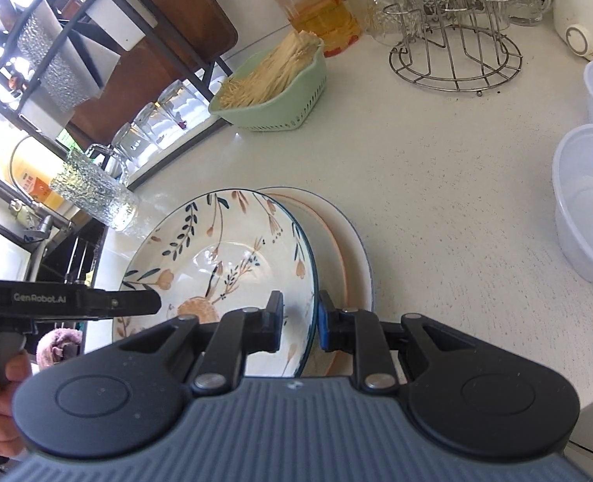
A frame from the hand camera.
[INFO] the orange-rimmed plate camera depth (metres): 0.166
